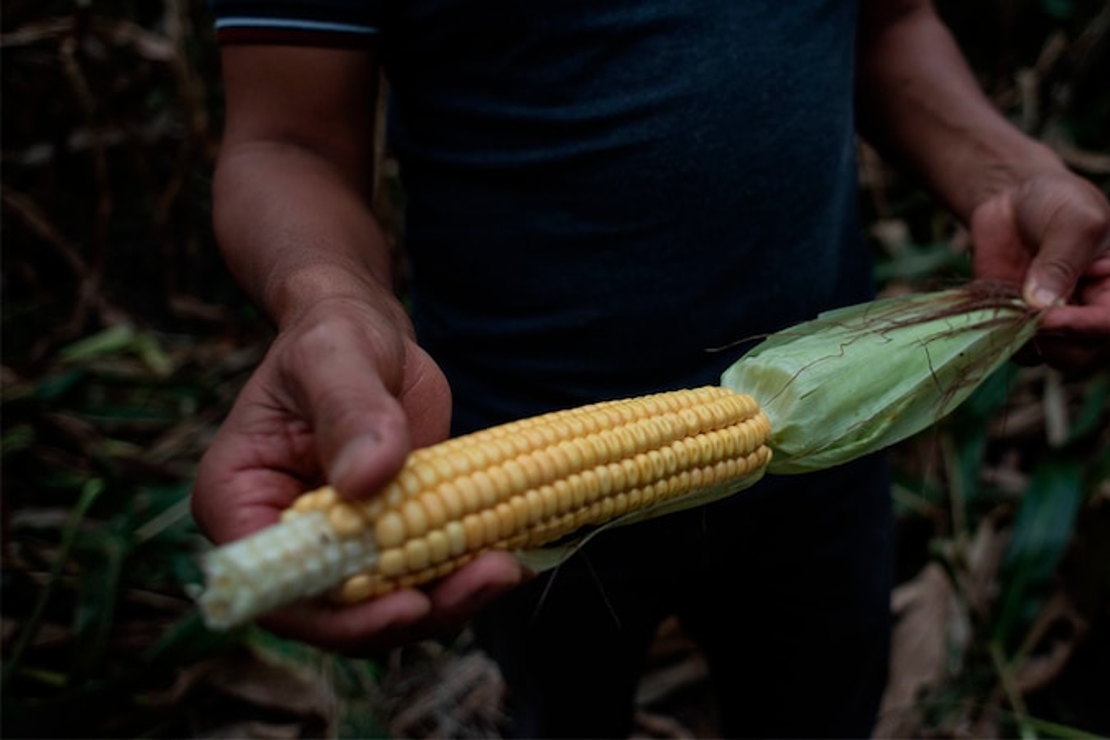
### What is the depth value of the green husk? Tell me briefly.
516 mm or so.

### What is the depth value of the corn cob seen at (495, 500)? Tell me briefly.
370 mm or so.

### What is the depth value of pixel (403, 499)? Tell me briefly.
354 mm or so.

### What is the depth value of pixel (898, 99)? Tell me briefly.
664 mm or so.

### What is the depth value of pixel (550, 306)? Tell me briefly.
537 mm or so.

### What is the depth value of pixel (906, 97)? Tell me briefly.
659 mm or so.

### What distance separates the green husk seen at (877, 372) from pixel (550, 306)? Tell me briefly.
It comes to 141 mm.

